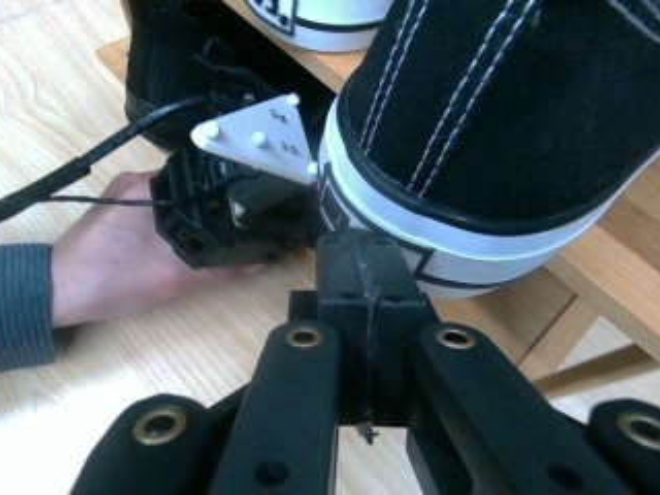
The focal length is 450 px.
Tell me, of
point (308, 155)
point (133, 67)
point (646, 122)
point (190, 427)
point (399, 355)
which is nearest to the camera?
point (190, 427)

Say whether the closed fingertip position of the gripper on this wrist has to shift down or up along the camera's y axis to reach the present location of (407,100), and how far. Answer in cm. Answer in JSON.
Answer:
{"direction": "up", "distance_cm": 4.5}

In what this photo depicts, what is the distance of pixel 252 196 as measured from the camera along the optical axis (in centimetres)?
22.9

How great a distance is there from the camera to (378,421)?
86 mm

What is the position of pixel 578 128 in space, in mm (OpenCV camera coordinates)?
(56, -27, 104)

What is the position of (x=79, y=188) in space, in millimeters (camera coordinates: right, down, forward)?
(-201, -47, 348)

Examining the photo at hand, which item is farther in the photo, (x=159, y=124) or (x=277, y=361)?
(x=159, y=124)

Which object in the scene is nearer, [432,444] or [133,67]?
[432,444]

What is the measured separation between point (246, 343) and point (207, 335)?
28 mm

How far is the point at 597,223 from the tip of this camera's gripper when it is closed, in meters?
0.10

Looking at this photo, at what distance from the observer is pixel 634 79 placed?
0.318ft

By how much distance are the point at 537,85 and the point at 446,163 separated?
28 millimetres

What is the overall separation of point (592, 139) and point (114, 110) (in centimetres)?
39.0

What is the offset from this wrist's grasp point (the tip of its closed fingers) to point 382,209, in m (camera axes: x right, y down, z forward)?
(0.011, -0.017, 0.010)

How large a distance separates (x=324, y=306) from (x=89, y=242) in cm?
21.0

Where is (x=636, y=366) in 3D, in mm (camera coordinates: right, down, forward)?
(132, 51, 199)

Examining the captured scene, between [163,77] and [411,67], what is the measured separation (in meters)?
0.25

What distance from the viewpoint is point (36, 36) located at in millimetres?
419

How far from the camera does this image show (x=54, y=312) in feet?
0.78

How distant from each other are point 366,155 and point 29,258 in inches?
8.02

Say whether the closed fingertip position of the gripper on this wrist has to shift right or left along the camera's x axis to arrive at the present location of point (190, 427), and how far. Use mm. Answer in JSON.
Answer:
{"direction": "left", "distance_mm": 21}

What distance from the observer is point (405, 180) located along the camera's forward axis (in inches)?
5.07

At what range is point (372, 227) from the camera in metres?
0.13

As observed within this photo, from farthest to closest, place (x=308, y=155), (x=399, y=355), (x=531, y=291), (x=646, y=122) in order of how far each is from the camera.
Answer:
1. (x=531, y=291)
2. (x=308, y=155)
3. (x=646, y=122)
4. (x=399, y=355)

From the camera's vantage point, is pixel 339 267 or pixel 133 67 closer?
pixel 339 267

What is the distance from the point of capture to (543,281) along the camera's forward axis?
0.35 meters

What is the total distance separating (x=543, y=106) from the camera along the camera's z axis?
102 mm
